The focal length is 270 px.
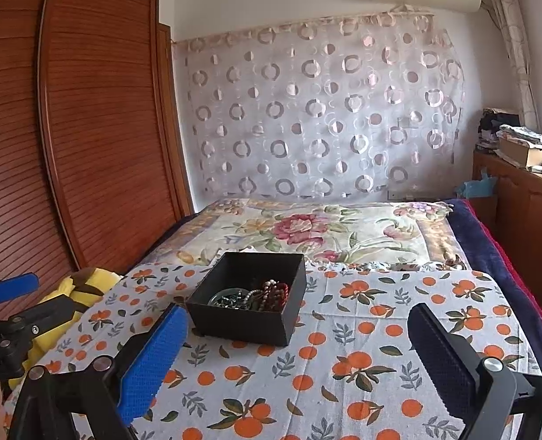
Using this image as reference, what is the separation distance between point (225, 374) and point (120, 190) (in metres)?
1.056

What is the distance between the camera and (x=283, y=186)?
2.283 m

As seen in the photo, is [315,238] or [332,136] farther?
[332,136]

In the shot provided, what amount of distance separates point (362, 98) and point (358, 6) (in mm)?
807

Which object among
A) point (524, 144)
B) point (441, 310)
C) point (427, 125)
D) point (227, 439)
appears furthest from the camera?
point (427, 125)

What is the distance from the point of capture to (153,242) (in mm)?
1280

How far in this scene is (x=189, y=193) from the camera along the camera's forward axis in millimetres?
2477

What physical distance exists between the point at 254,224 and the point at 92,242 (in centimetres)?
77.5

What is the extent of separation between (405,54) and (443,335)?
221.0 cm

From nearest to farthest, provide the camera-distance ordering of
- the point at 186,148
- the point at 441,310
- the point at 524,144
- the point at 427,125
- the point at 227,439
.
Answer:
the point at 227,439 < the point at 441,310 < the point at 524,144 < the point at 427,125 < the point at 186,148

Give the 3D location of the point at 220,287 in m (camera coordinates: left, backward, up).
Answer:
(0.077, -0.396, -0.100)

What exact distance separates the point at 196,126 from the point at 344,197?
1.431 meters

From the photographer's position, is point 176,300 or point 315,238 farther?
point 315,238

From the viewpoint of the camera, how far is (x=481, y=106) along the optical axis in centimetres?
154.2

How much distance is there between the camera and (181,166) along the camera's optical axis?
234.2cm

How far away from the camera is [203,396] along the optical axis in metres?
0.242

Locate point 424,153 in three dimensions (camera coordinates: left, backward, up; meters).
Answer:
(-1.178, -1.827, 0.533)

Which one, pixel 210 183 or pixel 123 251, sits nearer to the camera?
pixel 123 251

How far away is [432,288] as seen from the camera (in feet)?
1.109

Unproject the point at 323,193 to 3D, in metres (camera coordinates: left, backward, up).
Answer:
(-0.431, -2.215, 0.220)

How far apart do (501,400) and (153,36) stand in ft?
5.427

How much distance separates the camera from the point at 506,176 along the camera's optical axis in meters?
1.252

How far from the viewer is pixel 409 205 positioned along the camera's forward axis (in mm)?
1308
